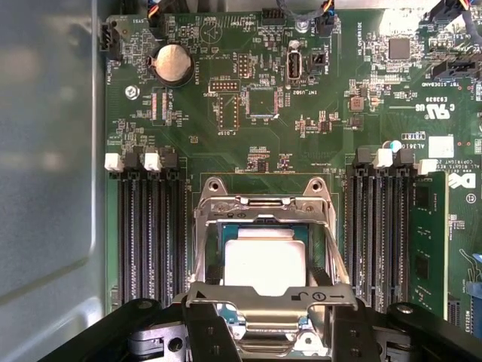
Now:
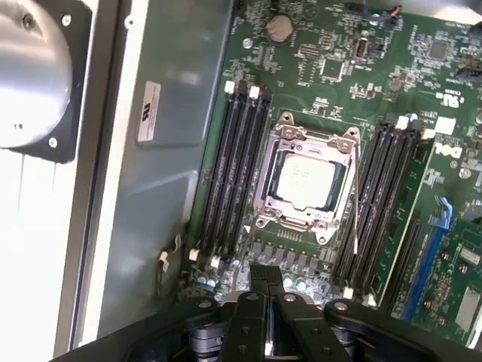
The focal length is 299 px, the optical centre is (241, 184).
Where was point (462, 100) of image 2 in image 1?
[452, 108]
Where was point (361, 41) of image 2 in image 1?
[291, 56]
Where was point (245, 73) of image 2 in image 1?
[138, 135]
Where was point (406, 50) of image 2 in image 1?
[357, 57]
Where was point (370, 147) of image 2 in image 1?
[347, 202]
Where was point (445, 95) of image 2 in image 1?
[428, 105]
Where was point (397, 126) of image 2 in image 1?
[378, 164]
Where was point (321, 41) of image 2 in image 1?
[237, 69]
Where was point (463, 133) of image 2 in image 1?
[469, 151]
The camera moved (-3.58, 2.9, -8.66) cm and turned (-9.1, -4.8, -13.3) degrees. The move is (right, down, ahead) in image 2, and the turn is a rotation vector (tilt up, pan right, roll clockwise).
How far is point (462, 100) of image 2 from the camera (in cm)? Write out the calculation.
Match in image 1: (452, 108)
Lens distortion: small
With the camera's turn undone = (452, 108) rotated by (9.1, 4.8, 13.3) degrees = (522, 109)
Shift in x = 522 - 462 = 60 px
Pixels from centre = 522 - 241 = 281 px
Depth = (focal length · move right - pixels from centre · move ahead) / shift = (299 · (-3.58) - 281 · (-8.66)) / 60 = (-1070.42 - (-2433.46)) / 60 = 1363.04 / 60 = 22.7 cm
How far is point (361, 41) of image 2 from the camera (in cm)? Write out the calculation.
Match in image 1: (291, 56)
Lens distortion: small
With the camera's turn undone = (291, 56) rotated by (9.1, 4.8, 13.3) degrees = (360, 12)
Shift in y = 12 - 41 = -29 px
Pixels from centre = 12 - 184 = -172 px
Depth = (focal length · move down - pixels from centre · move ahead) / shift = (299 · 2.9 - (-172) · (-8.66)) / (-29) = (867.1 - 1489.52) / (-29) = -622.42 / (-29) = 21.5 cm
